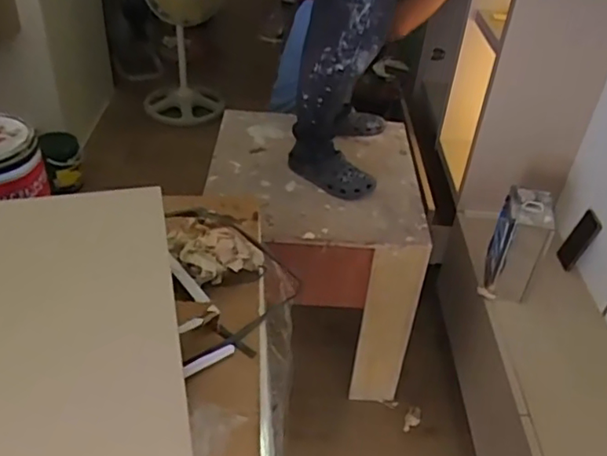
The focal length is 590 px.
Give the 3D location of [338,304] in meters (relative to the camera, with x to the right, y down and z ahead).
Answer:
(0.093, 0.204, 1.579)

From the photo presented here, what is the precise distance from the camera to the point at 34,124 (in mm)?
2387

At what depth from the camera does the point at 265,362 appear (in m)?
0.917

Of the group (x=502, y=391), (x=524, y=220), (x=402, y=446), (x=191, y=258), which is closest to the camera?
(x=191, y=258)

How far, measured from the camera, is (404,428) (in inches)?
68.12

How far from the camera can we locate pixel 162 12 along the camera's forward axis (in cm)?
262.0

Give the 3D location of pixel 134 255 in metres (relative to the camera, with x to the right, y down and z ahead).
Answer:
(-0.223, 0.037, 0.796)

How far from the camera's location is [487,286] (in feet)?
4.985

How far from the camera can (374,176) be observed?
160.8cm

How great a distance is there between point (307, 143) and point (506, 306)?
0.654 meters

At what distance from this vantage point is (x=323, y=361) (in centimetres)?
183.7

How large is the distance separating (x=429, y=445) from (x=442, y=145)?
0.951m

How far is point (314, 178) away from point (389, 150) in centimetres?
31.6

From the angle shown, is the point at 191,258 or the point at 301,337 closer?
the point at 191,258

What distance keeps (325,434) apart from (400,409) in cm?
24.4

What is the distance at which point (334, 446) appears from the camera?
1.674 meters

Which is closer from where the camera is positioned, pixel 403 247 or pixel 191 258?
pixel 191 258

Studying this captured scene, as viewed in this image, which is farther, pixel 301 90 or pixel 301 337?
pixel 301 337

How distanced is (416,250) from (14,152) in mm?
888

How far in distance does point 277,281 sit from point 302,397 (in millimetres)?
714

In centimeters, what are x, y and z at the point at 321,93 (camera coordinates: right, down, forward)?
(4.4, -32.4, 141.8)

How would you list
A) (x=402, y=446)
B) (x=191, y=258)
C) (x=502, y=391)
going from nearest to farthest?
(x=191, y=258)
(x=502, y=391)
(x=402, y=446)

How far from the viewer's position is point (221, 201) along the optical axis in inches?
48.51
